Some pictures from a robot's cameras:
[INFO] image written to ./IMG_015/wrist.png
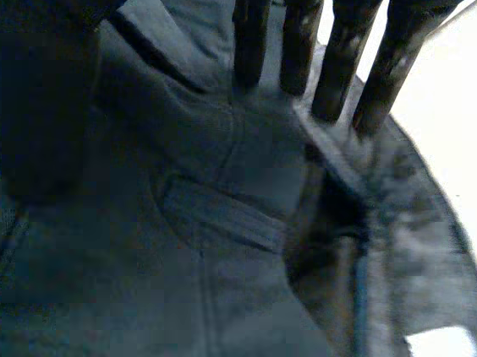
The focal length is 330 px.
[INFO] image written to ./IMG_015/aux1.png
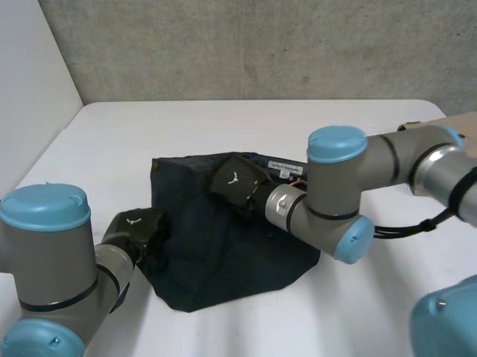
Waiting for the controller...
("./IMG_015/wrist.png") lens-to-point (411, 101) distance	69.0 centimeters.
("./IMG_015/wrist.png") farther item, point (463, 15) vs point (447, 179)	Point (463, 15).
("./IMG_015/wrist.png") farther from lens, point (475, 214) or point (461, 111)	Point (461, 111).
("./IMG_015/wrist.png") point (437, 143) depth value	61.2 centimeters.
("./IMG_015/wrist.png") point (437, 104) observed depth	64.5 centimeters.
